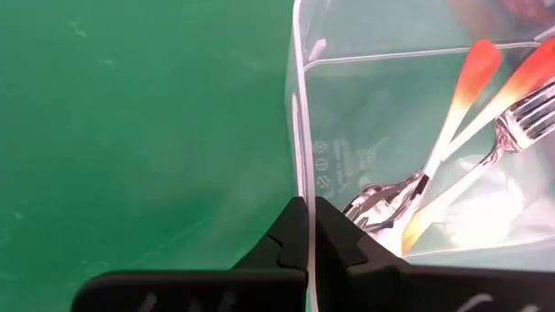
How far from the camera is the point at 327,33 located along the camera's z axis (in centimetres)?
15.6

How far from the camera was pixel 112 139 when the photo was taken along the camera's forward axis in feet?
0.375

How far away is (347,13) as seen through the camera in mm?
160

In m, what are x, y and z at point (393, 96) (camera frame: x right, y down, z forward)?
(0.061, -0.031, 0.157)

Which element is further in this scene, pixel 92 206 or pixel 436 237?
pixel 436 237

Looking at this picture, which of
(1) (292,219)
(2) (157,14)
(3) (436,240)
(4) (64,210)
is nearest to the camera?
(1) (292,219)

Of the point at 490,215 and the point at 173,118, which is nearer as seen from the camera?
the point at 173,118

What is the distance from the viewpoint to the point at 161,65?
0.125 m

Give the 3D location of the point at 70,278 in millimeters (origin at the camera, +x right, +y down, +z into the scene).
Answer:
(-74, 44, 104)

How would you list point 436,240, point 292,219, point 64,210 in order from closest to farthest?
point 292,219, point 64,210, point 436,240

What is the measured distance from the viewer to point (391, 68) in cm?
16.0

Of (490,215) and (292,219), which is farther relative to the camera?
(490,215)

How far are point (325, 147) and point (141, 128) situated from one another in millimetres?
82

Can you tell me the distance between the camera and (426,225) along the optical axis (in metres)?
0.148

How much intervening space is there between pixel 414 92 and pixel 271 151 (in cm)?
8.3

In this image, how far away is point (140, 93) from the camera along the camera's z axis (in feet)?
0.395

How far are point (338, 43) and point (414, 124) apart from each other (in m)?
0.058

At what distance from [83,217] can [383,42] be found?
162mm

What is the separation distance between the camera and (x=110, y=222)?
0.369ft

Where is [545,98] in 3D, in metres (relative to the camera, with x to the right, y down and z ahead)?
(0.144, -0.031, 0.160)

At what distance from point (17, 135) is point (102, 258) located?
0.170ft

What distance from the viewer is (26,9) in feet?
0.338

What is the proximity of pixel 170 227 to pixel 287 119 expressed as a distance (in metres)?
0.077
